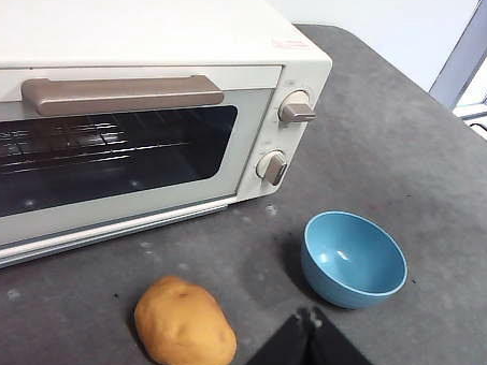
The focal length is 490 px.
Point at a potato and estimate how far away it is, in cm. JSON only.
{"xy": [186, 334], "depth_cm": 37.6}
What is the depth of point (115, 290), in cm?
44.1
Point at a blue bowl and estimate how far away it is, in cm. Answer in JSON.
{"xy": [354, 262], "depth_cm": 56.5}
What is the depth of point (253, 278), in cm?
51.2
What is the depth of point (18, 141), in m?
0.334
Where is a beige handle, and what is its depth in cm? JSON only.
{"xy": [88, 96], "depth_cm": 31.0}
